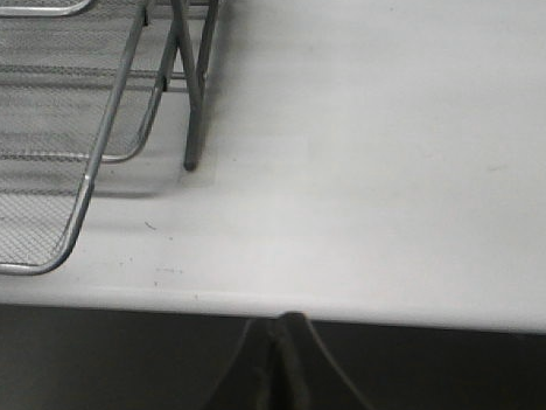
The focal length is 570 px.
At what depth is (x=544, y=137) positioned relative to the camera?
46.2cm

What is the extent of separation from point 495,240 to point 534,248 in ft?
0.09

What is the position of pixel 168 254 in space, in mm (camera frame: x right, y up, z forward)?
(-77, -36, 426)

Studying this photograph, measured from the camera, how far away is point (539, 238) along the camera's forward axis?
16.24 inches

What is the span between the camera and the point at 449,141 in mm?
466

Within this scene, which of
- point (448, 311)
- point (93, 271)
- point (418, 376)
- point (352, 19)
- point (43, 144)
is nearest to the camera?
point (448, 311)

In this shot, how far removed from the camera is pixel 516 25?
534 millimetres

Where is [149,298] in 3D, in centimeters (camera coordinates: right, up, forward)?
(-8.7, -6.6, 40.9)

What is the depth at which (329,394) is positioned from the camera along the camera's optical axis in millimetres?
82

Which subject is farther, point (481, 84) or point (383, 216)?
point (481, 84)

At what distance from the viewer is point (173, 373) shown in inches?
42.99

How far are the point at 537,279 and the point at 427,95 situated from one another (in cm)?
18.2

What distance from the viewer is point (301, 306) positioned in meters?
0.40

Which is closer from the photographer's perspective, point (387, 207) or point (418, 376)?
point (387, 207)

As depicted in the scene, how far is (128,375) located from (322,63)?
80.2 cm

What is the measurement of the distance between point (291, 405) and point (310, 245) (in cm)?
34.0

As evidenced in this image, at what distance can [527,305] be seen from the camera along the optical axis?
38.7cm

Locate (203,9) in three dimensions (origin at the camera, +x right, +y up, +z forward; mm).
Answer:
(-67, 187, 554)

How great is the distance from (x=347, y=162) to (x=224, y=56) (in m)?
0.17

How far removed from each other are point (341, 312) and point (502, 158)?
7.16 inches

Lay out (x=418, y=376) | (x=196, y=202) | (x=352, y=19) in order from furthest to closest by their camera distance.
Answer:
1. (x=418, y=376)
2. (x=352, y=19)
3. (x=196, y=202)

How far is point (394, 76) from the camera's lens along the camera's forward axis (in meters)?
0.51

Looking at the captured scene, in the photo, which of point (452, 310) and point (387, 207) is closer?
point (452, 310)
